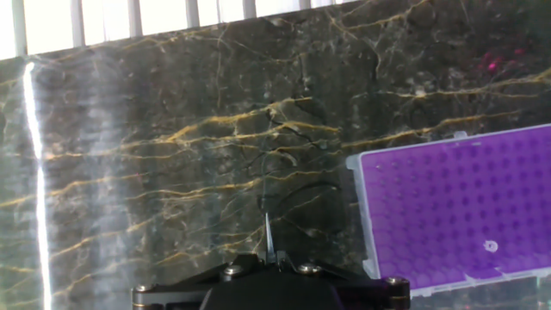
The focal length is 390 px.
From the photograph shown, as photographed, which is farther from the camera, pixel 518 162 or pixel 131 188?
pixel 131 188

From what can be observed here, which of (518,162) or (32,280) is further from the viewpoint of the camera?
(32,280)

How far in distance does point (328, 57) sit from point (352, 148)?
65 mm

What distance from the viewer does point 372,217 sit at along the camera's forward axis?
0.223 metres

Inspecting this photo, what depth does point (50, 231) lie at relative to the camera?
26.2 centimetres

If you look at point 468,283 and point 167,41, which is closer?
point 468,283

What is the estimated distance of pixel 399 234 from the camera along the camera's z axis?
0.223m

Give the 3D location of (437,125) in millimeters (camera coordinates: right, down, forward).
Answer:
(110, -18, 270)

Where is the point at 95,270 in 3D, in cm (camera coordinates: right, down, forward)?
(-12.2, 8.0, 26.2)

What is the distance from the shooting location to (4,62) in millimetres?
266

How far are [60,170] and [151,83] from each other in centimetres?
8.5

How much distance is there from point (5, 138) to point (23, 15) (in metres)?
0.086

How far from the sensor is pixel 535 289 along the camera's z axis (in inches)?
10.44

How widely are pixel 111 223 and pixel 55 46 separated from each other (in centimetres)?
12.7

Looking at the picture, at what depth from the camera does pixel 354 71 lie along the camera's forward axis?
0.270 meters

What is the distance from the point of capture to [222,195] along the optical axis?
0.266 m

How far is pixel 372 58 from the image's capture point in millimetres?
271

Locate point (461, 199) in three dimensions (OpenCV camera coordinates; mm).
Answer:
(105, 28, 224)

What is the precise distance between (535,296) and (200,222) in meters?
0.234

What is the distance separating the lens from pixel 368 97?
0.270 m

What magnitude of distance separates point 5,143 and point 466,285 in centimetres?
30.6
